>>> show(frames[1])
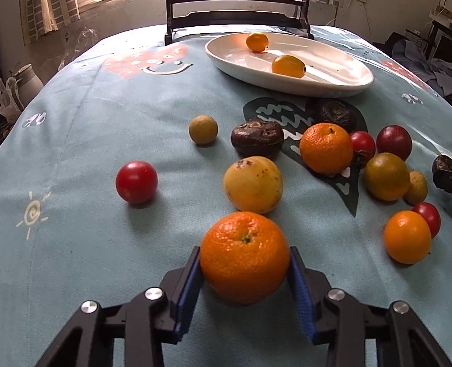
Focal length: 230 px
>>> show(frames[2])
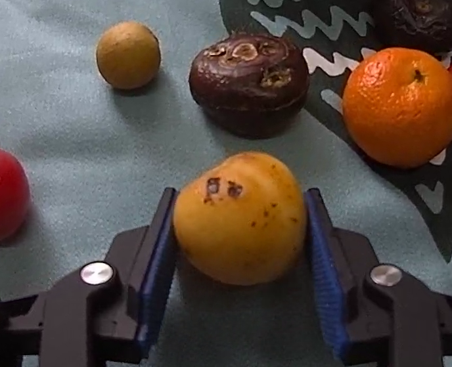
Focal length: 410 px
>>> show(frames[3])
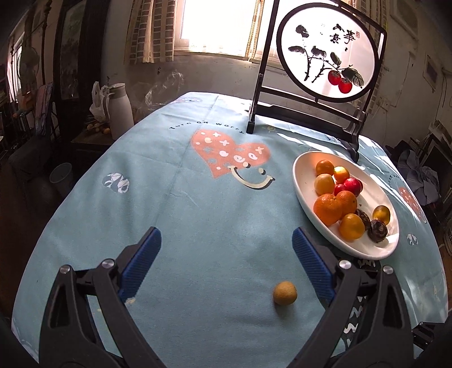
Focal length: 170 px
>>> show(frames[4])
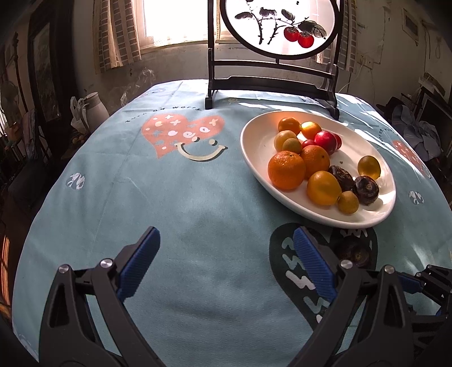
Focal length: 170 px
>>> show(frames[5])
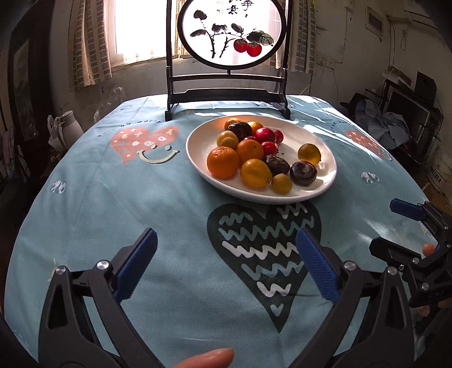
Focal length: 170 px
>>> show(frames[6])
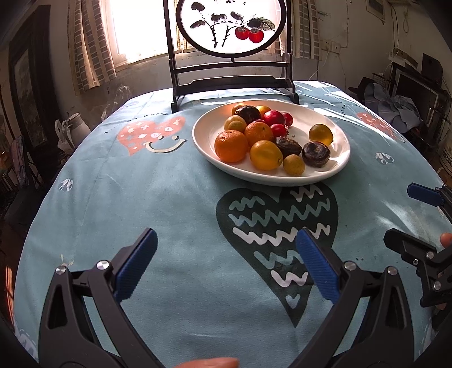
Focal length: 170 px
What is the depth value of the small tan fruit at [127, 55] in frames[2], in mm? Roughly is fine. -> 136 millimetres
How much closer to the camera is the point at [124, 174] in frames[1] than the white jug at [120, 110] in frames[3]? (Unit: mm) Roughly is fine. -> 560 millimetres
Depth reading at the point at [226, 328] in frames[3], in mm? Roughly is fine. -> 122 millimetres
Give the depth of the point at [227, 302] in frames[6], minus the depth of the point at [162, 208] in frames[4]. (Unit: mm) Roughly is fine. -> -65 millimetres
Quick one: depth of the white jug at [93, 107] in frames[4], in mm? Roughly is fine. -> 630 millimetres
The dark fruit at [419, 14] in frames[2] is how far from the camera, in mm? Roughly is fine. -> 157 millimetres
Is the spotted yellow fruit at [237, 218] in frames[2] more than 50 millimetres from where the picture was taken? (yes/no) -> yes
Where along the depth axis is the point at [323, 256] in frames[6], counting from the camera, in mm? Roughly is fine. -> 73 millimetres
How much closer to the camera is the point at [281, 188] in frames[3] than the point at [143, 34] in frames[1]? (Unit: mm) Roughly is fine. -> 221 millimetres
